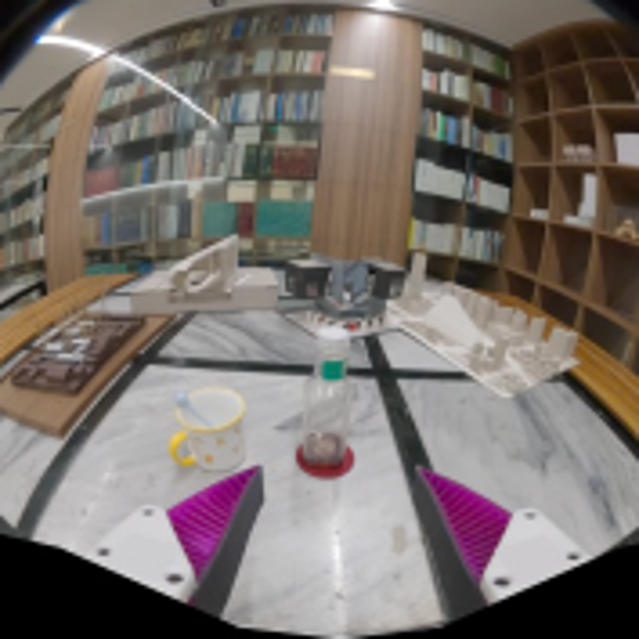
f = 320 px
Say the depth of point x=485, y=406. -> approx. 595 millimetres
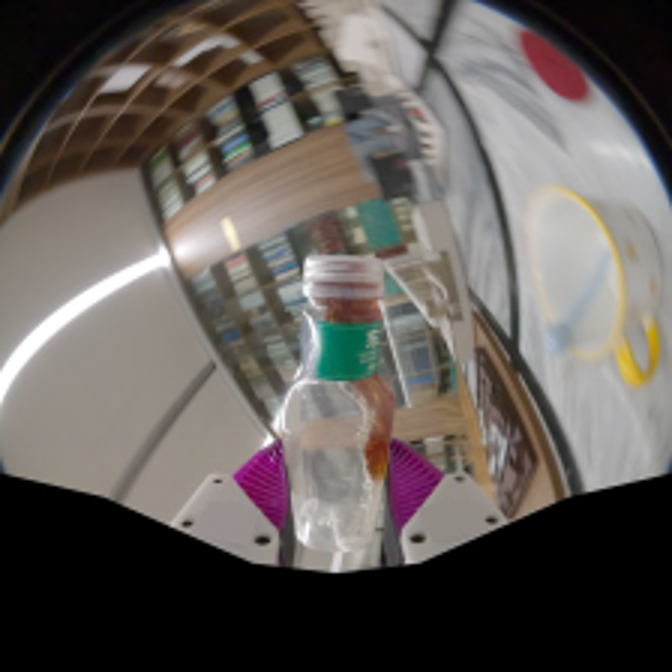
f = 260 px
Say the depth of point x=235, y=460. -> approx. 3003 millimetres
